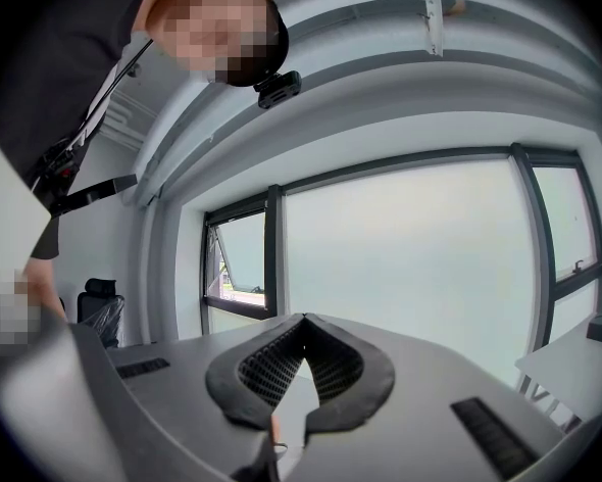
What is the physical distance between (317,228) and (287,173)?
1.264 feet

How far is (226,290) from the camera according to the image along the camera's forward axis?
1.523 metres

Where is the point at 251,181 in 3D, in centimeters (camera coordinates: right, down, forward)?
(-32.6, -39.0, 94.5)

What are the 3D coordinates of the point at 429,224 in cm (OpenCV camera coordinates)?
(66.1, -8.2, 65.7)

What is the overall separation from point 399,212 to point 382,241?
183mm

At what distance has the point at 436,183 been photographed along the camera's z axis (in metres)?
0.645

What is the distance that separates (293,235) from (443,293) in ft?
3.042

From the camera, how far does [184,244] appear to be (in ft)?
3.995

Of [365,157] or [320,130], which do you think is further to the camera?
[365,157]

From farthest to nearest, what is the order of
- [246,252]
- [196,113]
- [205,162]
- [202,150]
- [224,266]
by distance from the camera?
[224,266]
[246,252]
[205,162]
[202,150]
[196,113]

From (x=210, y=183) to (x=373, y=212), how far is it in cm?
111.4

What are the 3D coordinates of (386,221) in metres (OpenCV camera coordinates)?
(0.460, -0.105, 0.764)

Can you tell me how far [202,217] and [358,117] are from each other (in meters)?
1.544

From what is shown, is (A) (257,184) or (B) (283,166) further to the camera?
(A) (257,184)

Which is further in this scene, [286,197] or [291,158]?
[286,197]

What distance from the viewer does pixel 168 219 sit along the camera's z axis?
137.8 centimetres

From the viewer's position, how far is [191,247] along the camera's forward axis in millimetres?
1275

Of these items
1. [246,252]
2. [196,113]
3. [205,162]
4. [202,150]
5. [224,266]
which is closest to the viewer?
[196,113]

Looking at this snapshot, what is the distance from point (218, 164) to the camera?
0.977m

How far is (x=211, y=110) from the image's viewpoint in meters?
0.569

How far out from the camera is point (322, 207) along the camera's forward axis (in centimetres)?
94.1

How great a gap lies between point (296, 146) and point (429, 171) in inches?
29.25

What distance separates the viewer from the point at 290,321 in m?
0.103
